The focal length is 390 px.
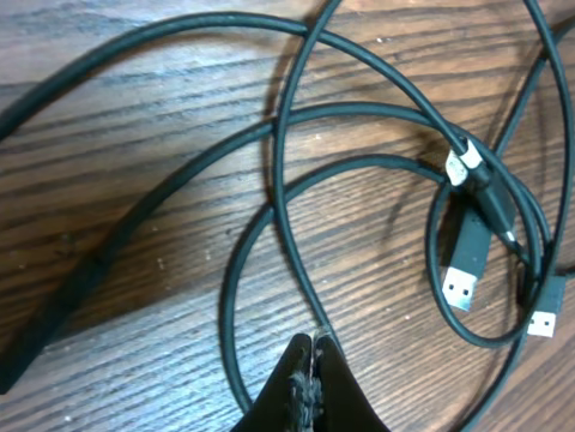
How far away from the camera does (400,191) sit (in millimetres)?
135

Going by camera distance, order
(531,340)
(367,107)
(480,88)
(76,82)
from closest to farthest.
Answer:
(76,82), (367,107), (480,88), (531,340)

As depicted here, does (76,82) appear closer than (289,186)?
Yes

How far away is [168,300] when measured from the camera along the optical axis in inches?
4.45

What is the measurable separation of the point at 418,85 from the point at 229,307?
3.79 inches

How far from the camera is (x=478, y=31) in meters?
0.137

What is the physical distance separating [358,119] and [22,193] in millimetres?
94

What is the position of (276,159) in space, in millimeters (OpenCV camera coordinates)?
(-3, -16, 110)

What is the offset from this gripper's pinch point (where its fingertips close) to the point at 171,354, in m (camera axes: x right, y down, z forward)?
(-0.040, 0.006, 0.021)

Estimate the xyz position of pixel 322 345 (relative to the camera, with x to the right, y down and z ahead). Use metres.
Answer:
(0.008, 0.028, 0.085)

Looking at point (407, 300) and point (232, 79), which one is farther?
point (407, 300)

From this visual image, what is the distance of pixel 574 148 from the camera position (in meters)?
0.157

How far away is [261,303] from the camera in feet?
0.403

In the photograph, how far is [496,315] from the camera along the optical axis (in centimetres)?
16.2

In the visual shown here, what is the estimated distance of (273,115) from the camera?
0.378 feet

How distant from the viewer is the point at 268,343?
126mm

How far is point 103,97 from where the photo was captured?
0.328 feet

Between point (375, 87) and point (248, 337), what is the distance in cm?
9.0

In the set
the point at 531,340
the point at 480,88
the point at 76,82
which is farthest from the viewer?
the point at 531,340

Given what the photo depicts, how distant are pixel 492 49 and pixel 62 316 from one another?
0.165 meters

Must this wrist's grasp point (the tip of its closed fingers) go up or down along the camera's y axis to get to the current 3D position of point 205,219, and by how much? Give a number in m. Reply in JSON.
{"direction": "up", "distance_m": 0.033}

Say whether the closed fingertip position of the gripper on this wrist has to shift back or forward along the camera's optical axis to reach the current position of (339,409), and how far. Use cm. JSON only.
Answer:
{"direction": "back", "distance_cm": 3.6}

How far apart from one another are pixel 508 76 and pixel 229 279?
13.0 cm

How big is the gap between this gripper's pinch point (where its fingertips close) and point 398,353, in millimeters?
65

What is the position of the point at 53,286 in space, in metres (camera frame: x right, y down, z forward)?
(-0.059, 0.018, 0.103)

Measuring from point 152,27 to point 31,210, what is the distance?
5.4 centimetres

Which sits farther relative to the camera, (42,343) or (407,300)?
(407,300)
